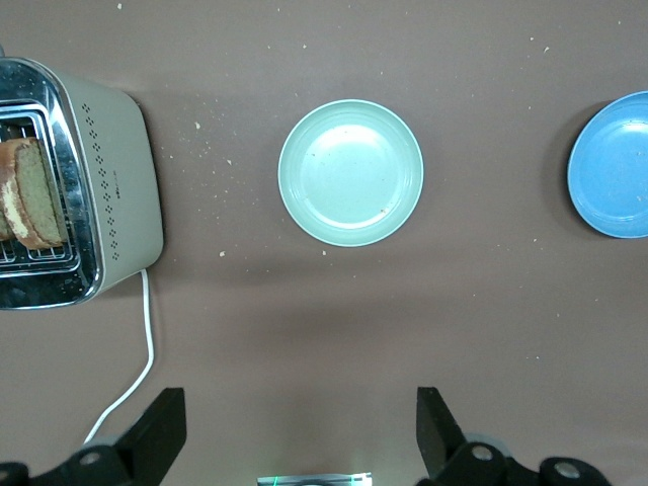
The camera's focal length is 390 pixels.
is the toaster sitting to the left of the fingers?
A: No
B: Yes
B: Yes

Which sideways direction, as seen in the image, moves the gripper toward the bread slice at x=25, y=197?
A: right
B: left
B: left

